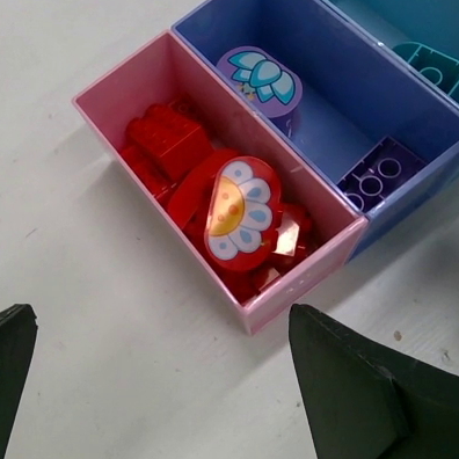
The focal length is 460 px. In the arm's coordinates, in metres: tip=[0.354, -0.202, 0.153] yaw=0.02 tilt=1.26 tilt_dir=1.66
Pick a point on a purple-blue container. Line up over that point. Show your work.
Purple-blue container: pixel (362, 99)
Going straight down, the gripper lands at: (212, 370)
Offset right in the picture ≈ 0.102 m
Offset up in the picture ≈ 0.157 m
Picture right, in the arm's axes = (cos(yaw), sin(yaw)) = (cos(0.02), sin(0.02)) = (1.000, 0.020)
Picture up, in the arm's axes = (-sin(yaw), cos(yaw)) = (-0.020, 1.000)
Move = offset right × picture right + offset up × picture up = 0.102 × (1.000, 0.020) + 0.157 × (-0.020, 1.000) = (0.099, 0.159) m
Target = tip + move = (0.354, -0.202) + (0.099, 0.159) = (0.453, -0.043) m
Length of the move = √(0.099² + 0.159²) = 0.187 m
Lined up already (within 0.02 m)? 0.187 ≥ 0.02, so no
